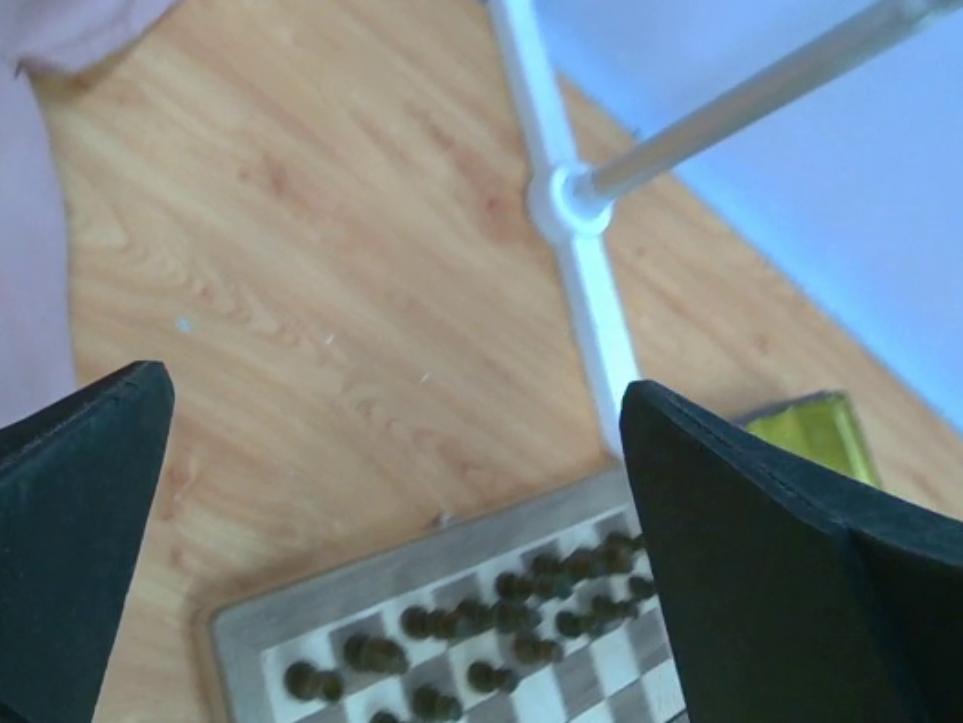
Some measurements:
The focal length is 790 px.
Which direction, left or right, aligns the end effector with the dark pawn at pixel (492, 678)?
Right

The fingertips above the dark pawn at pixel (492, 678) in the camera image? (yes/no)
Yes

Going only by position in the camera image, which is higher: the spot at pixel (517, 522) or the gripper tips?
The gripper tips

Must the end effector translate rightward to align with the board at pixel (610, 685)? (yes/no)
Yes

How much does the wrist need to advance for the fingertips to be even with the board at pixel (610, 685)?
~0.034 metres

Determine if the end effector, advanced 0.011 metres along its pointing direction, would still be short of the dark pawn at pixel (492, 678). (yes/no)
Yes

